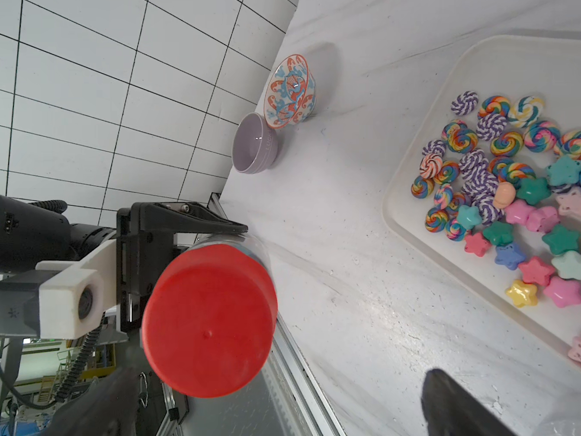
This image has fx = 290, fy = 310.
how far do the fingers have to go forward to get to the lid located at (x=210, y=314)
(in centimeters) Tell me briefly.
The lid located at (x=210, y=314): 4 centimeters.
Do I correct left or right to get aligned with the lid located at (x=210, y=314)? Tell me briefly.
From what I can see, left.
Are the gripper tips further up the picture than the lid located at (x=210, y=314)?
No.
